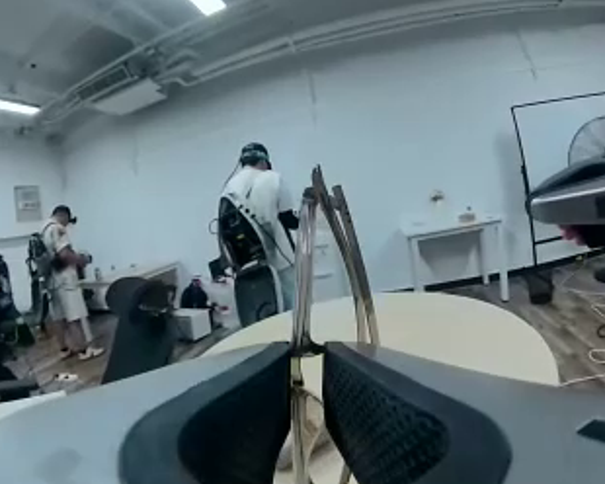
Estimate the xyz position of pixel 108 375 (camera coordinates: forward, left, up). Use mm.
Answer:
(964, 719, -522)

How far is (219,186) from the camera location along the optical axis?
3.299m

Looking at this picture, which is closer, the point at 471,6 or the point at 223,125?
the point at 471,6

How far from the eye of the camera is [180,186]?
3.418 meters

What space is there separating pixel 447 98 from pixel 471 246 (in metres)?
1.538

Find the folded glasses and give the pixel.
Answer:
[307, 256]

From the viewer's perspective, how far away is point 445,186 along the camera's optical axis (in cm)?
274.0

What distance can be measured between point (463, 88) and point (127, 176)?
423.5 centimetres

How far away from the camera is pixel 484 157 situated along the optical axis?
8.528 ft

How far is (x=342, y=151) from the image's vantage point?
292.7cm

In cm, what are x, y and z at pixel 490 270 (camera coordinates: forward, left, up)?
(274.6, -191.7, -33.2)

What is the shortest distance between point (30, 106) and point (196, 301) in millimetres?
2831

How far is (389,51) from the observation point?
8.685ft

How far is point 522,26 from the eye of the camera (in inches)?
88.17

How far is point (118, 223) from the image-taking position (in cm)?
371.4

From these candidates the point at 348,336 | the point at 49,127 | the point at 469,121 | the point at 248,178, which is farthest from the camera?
the point at 49,127

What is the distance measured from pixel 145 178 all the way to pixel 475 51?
4.214 metres

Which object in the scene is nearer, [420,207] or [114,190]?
[420,207]
